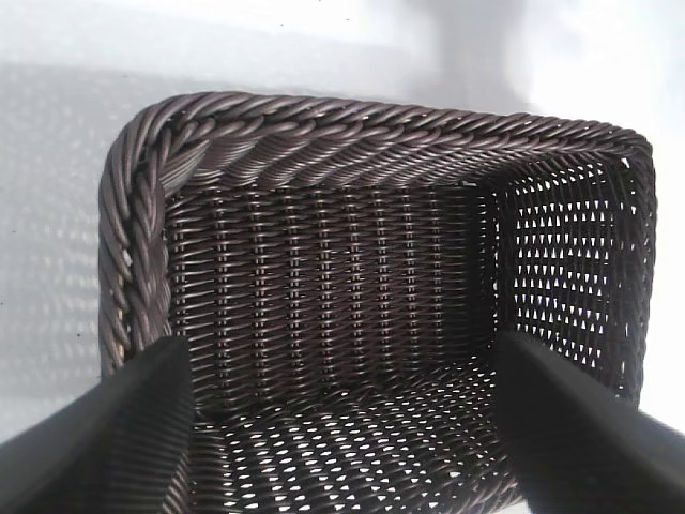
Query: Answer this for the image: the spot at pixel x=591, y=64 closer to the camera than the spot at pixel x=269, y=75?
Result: No
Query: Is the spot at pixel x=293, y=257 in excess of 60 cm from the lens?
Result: No
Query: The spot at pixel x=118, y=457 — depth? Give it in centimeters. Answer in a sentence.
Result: In camera coordinates, the spot at pixel x=118, y=457 has a depth of 8.2 cm.
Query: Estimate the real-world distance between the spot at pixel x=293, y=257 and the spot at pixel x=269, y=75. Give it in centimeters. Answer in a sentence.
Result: The spot at pixel x=269, y=75 lies at a distance from the spot at pixel x=293, y=257 of about 9.7 cm.
